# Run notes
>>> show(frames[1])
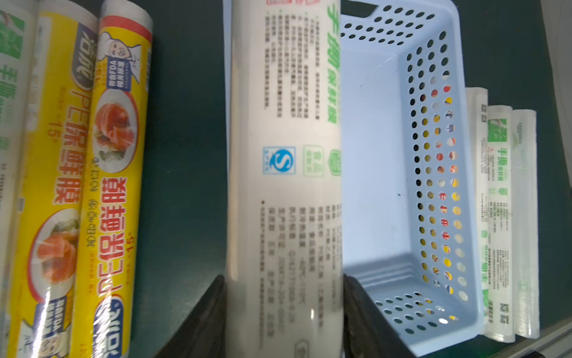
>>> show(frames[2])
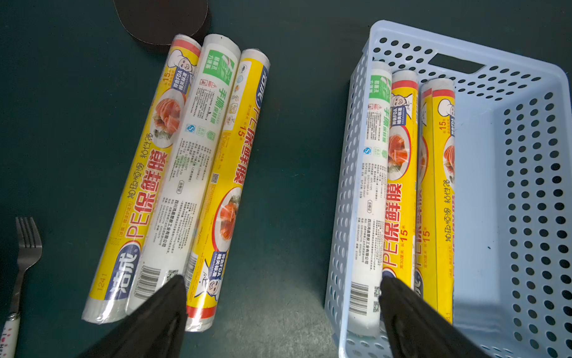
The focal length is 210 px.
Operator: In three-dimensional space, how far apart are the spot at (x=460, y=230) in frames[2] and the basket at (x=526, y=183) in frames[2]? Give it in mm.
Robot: about 97 mm
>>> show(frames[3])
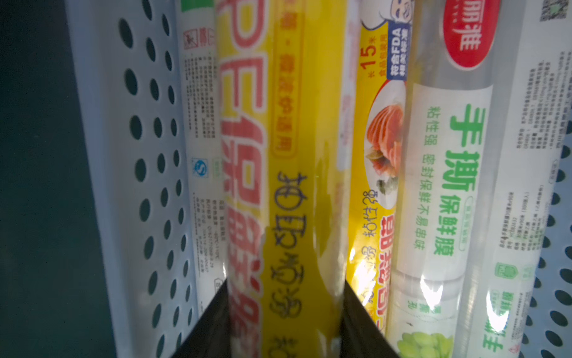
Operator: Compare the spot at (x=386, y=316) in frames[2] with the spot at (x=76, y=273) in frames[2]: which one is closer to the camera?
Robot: the spot at (x=386, y=316) in frames[2]
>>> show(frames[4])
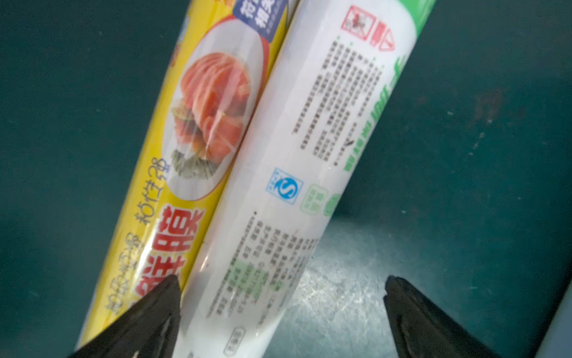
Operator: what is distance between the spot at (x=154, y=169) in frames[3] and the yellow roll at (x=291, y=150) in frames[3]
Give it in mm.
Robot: about 64 mm
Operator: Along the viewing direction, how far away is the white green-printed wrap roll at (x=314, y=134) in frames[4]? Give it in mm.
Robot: about 72 mm
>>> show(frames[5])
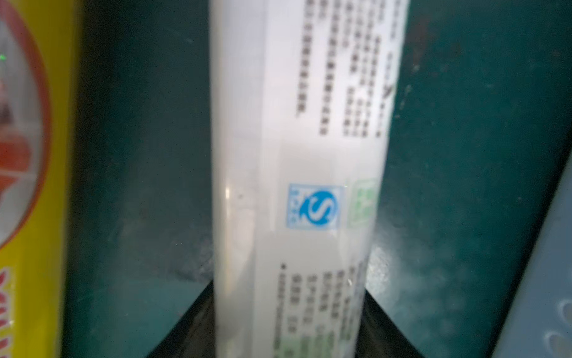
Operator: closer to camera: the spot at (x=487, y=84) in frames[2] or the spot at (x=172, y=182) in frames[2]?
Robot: the spot at (x=172, y=182) in frames[2]
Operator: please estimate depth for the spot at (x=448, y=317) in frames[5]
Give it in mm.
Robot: about 107 mm
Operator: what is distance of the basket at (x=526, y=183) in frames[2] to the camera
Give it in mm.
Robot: about 273 mm
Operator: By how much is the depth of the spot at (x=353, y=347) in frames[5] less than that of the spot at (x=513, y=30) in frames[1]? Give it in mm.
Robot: 291 mm
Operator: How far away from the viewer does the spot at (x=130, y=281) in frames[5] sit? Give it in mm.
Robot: about 99 mm
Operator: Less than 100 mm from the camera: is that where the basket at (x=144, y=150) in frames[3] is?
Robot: yes
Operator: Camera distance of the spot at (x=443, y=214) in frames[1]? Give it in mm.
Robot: about 247 mm
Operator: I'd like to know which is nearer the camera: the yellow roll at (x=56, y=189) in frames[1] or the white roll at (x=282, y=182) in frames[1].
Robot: the white roll
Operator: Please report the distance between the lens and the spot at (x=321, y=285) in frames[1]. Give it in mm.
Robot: about 71 mm
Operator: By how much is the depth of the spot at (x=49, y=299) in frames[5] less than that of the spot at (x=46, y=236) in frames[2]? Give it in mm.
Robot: 159 mm
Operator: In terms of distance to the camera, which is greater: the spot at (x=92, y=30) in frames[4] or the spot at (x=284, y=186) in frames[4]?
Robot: the spot at (x=92, y=30) in frames[4]
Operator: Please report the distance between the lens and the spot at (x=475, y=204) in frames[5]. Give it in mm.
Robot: about 92 mm
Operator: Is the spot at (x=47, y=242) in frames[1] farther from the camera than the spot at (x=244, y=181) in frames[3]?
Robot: yes
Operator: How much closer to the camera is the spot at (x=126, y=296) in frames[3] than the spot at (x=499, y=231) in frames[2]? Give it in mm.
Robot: 214 mm
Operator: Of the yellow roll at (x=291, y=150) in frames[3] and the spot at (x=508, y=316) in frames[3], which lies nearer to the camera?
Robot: the yellow roll at (x=291, y=150) in frames[3]
